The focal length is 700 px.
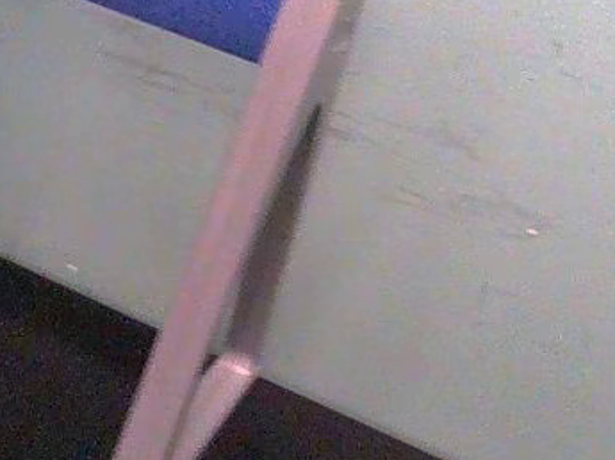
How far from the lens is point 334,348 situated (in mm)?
433

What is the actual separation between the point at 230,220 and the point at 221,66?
0.168 meters

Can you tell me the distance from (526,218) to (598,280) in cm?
5.1

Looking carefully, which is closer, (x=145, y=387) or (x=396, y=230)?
(x=145, y=387)

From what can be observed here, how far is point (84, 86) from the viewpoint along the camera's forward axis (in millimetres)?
438

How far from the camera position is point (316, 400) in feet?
1.457

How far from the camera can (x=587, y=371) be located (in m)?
0.401

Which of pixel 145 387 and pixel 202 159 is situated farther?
pixel 202 159

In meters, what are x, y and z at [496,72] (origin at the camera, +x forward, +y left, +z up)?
(0.378, -0.096, 0.080)

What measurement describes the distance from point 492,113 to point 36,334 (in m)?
0.287

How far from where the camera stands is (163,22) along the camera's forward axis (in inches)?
11.18

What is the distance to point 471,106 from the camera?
38.5cm

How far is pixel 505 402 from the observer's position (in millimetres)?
416

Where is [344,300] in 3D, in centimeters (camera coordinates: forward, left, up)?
(42.4, -2.2, -4.3)

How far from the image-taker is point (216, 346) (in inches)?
16.74

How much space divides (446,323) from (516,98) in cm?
12.9

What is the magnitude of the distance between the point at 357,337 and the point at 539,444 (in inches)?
4.87

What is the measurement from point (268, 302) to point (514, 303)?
0.138m

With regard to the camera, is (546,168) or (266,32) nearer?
(266,32)

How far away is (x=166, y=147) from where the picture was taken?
43.5 centimetres

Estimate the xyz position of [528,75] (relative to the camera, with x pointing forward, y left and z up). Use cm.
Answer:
(37.6, -11.1, 7.7)
